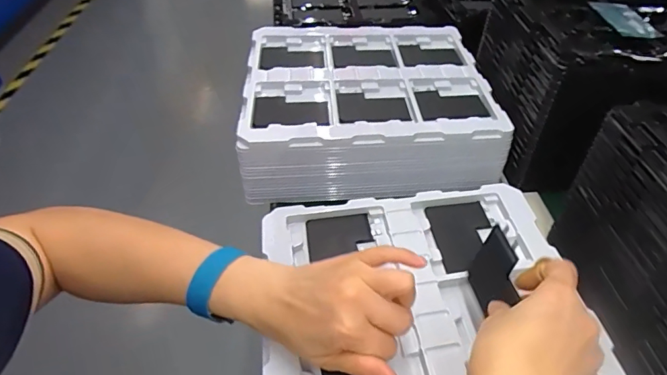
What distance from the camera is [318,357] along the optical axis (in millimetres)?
359

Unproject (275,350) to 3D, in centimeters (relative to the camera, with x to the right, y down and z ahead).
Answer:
(-4.2, 12.4, 36.3)

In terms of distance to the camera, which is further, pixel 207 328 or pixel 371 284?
pixel 207 328

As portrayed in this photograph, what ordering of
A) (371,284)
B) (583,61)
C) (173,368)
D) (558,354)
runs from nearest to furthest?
(558,354) < (371,284) < (583,61) < (173,368)

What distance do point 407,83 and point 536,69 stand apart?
6.48 inches

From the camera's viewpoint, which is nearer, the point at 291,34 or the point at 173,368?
the point at 291,34

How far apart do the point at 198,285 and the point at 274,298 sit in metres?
0.063

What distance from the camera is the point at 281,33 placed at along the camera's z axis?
2.275ft

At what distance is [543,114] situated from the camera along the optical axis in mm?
488

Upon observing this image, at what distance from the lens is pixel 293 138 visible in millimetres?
509

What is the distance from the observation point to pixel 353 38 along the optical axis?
2.266 ft

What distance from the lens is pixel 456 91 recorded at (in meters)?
0.586

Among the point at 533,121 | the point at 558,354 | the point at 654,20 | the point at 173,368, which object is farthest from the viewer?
the point at 173,368

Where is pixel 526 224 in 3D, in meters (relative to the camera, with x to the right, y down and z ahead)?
(0.200, 0.038, 0.454)

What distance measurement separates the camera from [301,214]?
0.477 meters

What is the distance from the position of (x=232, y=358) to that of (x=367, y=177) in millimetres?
525

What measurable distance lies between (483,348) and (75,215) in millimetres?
349

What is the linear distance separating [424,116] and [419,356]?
283 mm

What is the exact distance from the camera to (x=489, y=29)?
2.054ft

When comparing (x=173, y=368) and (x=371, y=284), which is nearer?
(x=371, y=284)

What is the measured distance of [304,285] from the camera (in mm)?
351

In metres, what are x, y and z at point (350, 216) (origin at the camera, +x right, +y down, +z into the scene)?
(0.018, 0.030, 0.481)

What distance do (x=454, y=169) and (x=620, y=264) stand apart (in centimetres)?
21.1
